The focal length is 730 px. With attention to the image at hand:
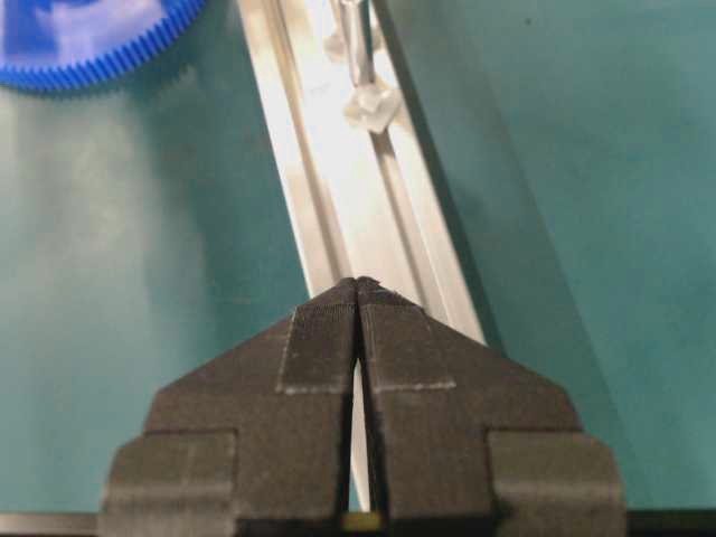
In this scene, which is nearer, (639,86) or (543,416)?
(543,416)

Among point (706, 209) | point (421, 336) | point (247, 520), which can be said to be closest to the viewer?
point (247, 520)

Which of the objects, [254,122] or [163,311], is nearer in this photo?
[163,311]

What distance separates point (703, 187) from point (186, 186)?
0.742ft

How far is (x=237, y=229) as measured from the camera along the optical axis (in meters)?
0.32

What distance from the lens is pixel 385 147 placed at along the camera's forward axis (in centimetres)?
30.7

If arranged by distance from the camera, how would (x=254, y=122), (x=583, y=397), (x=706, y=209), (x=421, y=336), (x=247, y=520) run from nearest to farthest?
(x=247, y=520) → (x=421, y=336) → (x=583, y=397) → (x=706, y=209) → (x=254, y=122)

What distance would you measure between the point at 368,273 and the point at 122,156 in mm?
141

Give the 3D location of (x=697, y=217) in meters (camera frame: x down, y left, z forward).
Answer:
(-0.026, -0.144, 0.304)

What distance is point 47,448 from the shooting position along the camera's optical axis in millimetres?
293

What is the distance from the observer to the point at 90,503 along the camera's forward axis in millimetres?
283

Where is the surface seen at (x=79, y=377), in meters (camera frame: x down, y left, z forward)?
(0.041, 0.114, 0.303)

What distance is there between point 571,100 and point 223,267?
0.571 feet

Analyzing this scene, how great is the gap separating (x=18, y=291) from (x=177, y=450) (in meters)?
0.27

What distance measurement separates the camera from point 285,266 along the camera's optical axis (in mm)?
312

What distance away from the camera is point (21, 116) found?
35.6 cm

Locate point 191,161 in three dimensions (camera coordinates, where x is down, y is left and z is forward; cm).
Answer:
(-5.5, 7.5, 33.7)

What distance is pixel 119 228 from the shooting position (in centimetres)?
32.8

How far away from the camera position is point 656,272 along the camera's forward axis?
297 mm

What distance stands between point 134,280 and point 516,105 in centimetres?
18.8

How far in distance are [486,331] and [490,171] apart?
0.244ft

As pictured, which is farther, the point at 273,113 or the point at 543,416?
the point at 273,113

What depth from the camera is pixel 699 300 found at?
0.954 feet
